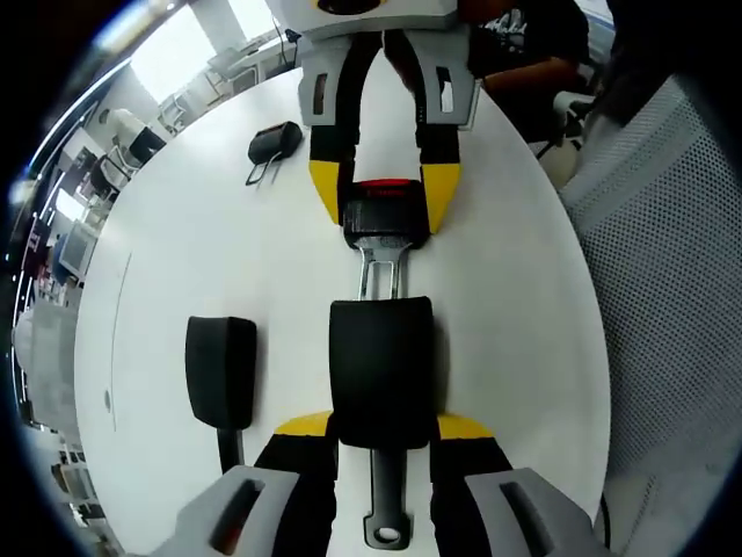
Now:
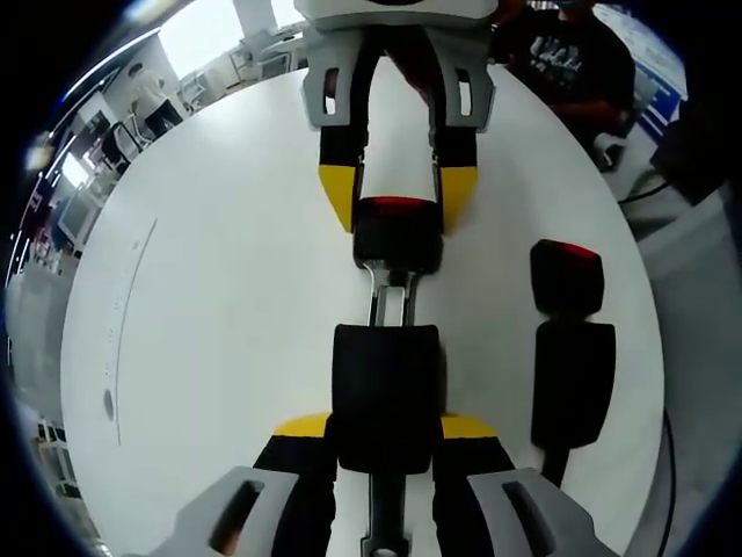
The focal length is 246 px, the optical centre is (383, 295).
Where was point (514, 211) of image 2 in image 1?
hidden
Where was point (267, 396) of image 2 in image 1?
[179, 366]
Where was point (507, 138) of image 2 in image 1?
[381, 116]
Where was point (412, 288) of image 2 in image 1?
moved
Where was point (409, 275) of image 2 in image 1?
moved
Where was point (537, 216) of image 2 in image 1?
hidden
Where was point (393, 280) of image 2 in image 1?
moved
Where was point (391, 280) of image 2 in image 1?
moved
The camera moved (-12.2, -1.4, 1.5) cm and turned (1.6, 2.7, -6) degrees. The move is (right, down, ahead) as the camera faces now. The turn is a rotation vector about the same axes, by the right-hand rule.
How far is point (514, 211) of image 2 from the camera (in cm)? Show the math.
Same point in image 1: hidden, so can't triangulate
Depth by eye ≈ 16.2 cm
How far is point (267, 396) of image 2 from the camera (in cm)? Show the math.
Same point in image 1: (179, 366)
Lens distortion: too large to triangulate
Depth by eye ≈ 13.0 cm
